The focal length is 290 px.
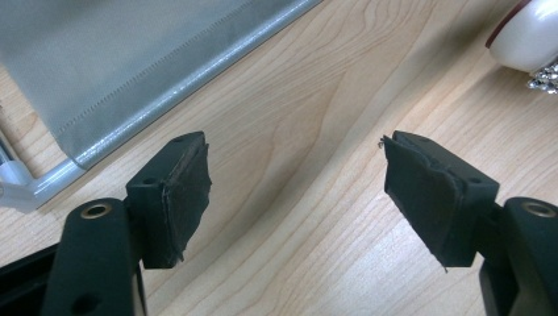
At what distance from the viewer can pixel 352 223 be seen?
155 millimetres

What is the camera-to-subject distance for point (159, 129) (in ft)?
0.542

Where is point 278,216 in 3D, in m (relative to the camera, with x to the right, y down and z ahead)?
(0.000, 0.032, 0.155)

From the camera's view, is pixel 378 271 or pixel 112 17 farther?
pixel 112 17

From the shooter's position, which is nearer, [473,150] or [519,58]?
[519,58]

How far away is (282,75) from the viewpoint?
0.571 feet

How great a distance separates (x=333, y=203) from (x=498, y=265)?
3.70 inches

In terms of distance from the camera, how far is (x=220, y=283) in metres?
0.147

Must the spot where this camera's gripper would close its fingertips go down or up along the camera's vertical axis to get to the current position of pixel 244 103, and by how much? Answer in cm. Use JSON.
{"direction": "up", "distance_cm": 3.9}

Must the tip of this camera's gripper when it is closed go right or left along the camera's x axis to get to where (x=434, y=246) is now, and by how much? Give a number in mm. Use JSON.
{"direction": "right", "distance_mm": 34}

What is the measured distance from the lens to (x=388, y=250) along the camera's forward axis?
153 mm

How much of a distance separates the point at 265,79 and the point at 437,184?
121 mm

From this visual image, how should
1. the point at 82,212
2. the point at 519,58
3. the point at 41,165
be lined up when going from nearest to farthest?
the point at 82,212 < the point at 519,58 < the point at 41,165

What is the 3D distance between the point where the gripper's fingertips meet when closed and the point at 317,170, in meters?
0.051

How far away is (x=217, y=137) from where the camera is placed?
6.48 inches

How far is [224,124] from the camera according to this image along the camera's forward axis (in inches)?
6.55

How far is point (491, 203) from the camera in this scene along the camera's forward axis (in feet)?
0.231

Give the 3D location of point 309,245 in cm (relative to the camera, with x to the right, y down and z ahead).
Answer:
(1.7, 4.7, 15.2)

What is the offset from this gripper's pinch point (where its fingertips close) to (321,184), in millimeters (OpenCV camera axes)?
(14, 9, 47)

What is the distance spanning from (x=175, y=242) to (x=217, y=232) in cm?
7.8

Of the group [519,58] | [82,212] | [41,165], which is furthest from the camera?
[41,165]

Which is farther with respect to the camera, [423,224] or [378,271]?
[378,271]

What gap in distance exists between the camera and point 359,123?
0.168m

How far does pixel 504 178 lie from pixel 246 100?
0.156 m

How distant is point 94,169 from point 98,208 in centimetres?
10.4

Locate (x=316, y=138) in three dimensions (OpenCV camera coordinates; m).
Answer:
(0.023, -0.011, 0.165)

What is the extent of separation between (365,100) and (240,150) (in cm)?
8.1
